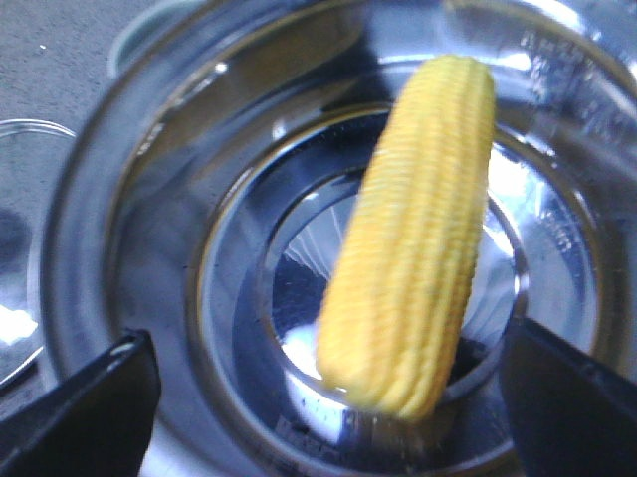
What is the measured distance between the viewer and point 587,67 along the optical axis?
19.2cm

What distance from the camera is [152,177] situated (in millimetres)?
211

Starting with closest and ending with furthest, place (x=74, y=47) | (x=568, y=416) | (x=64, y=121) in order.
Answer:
(x=568, y=416)
(x=64, y=121)
(x=74, y=47)

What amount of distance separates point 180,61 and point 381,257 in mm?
127

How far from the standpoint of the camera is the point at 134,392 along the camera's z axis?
93mm

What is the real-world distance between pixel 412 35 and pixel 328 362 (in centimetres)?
16.1

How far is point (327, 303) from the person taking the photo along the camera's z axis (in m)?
0.169

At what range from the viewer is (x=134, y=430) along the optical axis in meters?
0.092

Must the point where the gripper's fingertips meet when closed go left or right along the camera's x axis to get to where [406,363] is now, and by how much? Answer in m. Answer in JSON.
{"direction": "right", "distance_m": 0.026}

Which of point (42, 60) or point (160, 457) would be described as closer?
point (160, 457)

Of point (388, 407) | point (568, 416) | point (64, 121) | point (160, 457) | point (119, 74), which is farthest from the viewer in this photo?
point (64, 121)

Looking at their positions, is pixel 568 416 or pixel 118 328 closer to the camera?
pixel 568 416

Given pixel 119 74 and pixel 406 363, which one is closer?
pixel 406 363

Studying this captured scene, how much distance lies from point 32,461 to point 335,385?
101mm

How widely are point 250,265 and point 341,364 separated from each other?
115 millimetres

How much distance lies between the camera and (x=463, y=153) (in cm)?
17.8

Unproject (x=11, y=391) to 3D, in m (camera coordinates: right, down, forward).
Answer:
(-0.193, 0.101, 0.304)

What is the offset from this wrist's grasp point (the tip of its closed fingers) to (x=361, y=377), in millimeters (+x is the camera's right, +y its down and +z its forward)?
(11, 14, 33)

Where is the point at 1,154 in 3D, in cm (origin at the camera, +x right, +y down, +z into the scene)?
(-26.1, -6.0, 40.0)

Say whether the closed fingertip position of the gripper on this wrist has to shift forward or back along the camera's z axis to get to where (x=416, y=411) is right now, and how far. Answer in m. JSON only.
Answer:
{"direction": "forward", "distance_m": 0.035}

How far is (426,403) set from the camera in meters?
0.153

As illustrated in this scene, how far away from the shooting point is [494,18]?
0.687 ft

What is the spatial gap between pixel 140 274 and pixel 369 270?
0.330 feet

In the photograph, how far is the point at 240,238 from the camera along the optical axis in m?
0.254

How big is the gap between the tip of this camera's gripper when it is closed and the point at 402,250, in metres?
0.058

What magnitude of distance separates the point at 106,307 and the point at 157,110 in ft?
0.281

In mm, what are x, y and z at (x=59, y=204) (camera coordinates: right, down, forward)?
(-97, -9, 181)
